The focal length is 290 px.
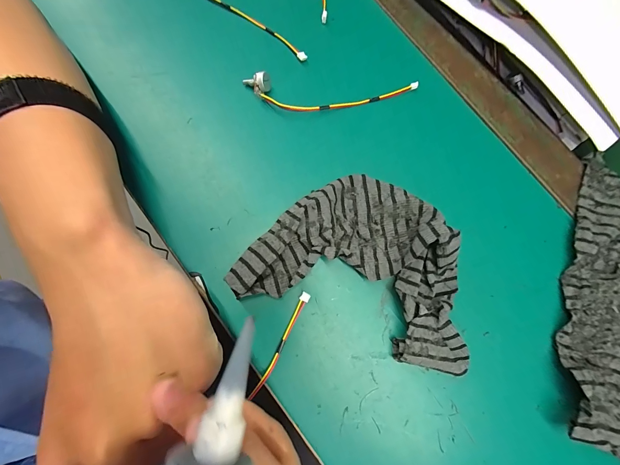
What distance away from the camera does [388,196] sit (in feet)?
0.822

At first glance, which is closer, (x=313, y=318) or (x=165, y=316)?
(x=165, y=316)

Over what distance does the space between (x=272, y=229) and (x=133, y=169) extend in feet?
0.404

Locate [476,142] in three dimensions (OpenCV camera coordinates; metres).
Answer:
(0.163, -0.088, 0.285)

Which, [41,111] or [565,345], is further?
[565,345]

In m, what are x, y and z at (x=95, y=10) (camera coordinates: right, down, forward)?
(-0.575, -0.593, 0.782)

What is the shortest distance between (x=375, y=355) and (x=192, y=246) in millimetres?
173

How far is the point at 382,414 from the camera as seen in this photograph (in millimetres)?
228

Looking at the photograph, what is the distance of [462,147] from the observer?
0.942ft

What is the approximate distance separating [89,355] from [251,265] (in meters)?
0.116

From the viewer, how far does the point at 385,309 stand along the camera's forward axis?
0.798 ft

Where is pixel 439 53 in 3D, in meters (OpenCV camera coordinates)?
(0.130, -0.180, 0.294)

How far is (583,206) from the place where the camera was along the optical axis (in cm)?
27.0

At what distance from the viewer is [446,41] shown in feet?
0.972

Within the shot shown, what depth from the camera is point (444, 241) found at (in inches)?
8.81

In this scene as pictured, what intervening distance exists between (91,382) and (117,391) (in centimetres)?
1.3

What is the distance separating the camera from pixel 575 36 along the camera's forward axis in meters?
0.254

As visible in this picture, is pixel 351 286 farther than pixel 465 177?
No

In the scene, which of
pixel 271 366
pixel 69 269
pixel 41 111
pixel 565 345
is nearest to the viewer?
pixel 69 269

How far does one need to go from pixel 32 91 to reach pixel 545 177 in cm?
39.7

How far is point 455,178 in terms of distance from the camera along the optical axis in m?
0.291

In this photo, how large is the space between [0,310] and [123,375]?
6.60 inches

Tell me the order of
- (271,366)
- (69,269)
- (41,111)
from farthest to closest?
(271,366) → (41,111) → (69,269)
